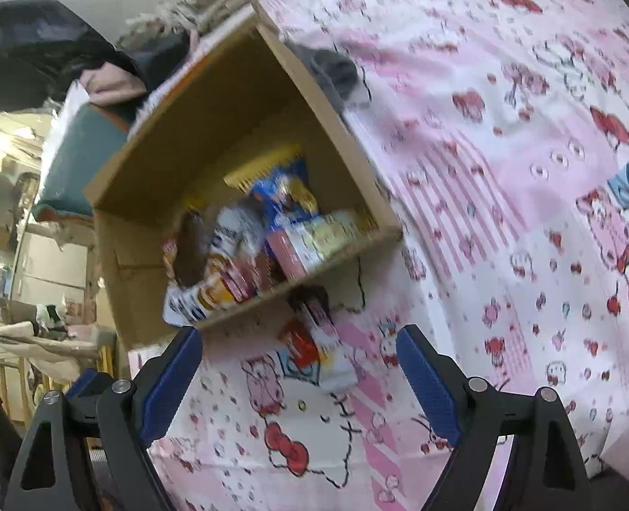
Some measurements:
Question: Depth check: which is nearer the camera, the sheet @ <513, 180> or the point at <159, 428>?
Answer: The point at <159, 428>

Question: How much distance separates the camera from the point at <369, 271>?
Answer: 8.8 inches

Question: Which is closer: the point at <278, 407>, the point at <444, 427>?
Answer: The point at <444, 427>

Question: Taking depth into account, what's the distance between the point at <159, 428> and the point at <340, 343>?
Answer: 6.8 inches

